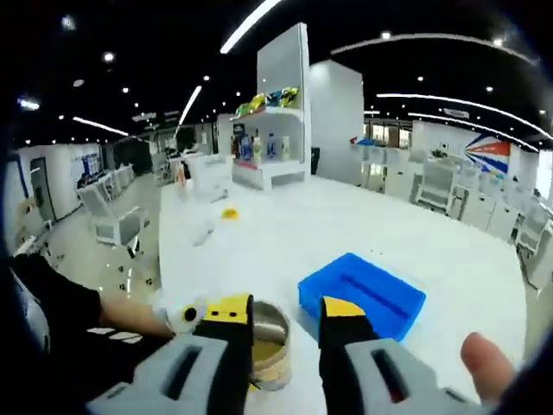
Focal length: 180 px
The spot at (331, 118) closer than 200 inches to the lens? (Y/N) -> Y
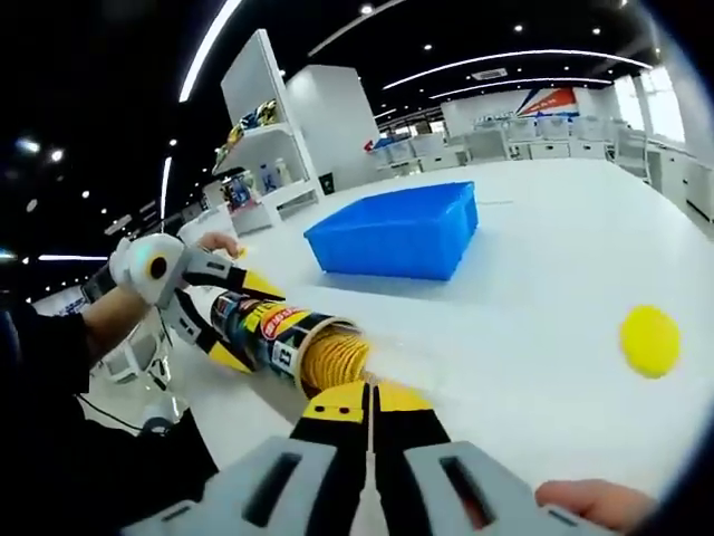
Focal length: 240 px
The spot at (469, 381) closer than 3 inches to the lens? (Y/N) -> N
